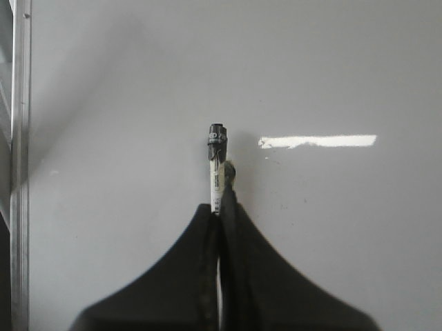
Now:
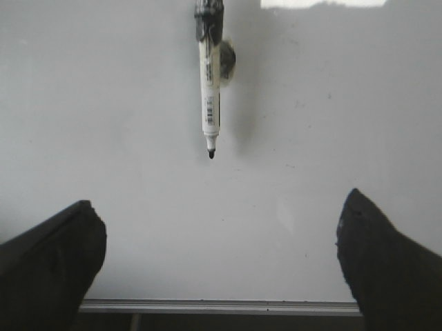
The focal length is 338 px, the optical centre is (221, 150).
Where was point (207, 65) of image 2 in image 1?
[215, 176]
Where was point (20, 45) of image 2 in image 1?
[83, 164]
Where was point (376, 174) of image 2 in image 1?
[350, 265]
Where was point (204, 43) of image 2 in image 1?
[213, 161]
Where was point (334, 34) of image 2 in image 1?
[303, 157]
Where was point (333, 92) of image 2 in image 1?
[307, 197]
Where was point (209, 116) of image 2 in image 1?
[216, 213]
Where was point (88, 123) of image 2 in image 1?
[123, 222]
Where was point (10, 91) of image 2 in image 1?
[68, 197]
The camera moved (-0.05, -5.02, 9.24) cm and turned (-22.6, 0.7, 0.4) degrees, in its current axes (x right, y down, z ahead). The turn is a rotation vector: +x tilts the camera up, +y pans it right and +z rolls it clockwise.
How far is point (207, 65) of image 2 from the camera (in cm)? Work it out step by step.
Same point in image 1: (215, 176)
Lens distortion: small
With the camera's turn undone = (215, 176) rotated by (22.6, -0.7, -0.4) degrees = (210, 39)
Disparity in y = 39 - 65 = -26 px
Pixels from centre = 39 - 150 = -111 px
Depth = (focal length * move down - pixels from centre * move ahead) / disparity = (338 * (-5.02) - (-111) * 9.24) / (-26) = (-1696.76 - (-1025.64)) / (-26) = -671.12 / (-26) = 25.8 cm
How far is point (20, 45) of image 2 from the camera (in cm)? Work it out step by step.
Same point in image 1: (83, 164)
Lens distortion: small
With the camera's turn undone = (83, 164) rotated by (22.6, -0.7, -0.4) degrees = (69, 26)
Disparity in x = 69 - 20 = 49 px
Pixels from centre = 69 - 221 = -152 px
Depth = (focal length * move right - pixels from centre * move ahead) / disparity = (338 * (-0.05) - (-152) * 9.24) / 49 = (-16.9 - (-1404.48)) / 49 = 1387.58 / 49 = 28.3 cm
